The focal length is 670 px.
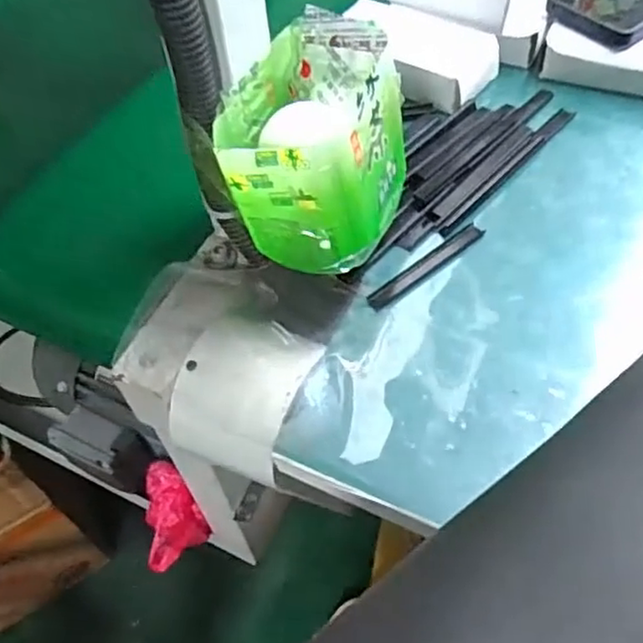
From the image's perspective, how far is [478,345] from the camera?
393 mm

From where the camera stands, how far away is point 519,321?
40.0cm

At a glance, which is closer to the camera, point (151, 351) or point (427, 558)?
point (427, 558)

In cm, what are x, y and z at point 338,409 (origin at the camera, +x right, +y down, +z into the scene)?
(0.9, 4.9, 37.2)

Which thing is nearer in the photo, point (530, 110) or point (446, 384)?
point (446, 384)

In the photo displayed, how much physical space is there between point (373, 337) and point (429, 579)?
193mm

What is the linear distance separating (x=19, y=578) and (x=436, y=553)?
34.70 inches

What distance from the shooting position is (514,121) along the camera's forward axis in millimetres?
501

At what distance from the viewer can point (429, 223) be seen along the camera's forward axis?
44.8 centimetres

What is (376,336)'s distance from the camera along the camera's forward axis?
39.8 centimetres

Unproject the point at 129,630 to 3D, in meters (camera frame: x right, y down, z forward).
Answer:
(-0.279, 0.449, 0.965)

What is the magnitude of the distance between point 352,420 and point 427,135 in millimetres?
233

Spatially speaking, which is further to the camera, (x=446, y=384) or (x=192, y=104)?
(x=446, y=384)

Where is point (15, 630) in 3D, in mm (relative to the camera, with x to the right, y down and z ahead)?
(-436, 440, 945)

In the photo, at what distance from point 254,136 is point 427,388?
0.17m

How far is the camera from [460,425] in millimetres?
363

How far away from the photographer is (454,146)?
1.590ft

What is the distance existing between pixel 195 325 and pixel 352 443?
12.4 cm

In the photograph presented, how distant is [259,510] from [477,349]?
312 mm

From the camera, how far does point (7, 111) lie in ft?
4.95

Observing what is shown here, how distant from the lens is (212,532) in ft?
2.15

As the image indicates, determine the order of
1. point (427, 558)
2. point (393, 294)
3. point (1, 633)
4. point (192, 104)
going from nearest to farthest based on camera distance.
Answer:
point (427, 558), point (192, 104), point (393, 294), point (1, 633)

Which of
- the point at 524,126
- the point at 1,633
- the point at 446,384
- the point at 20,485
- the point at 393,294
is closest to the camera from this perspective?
the point at 446,384
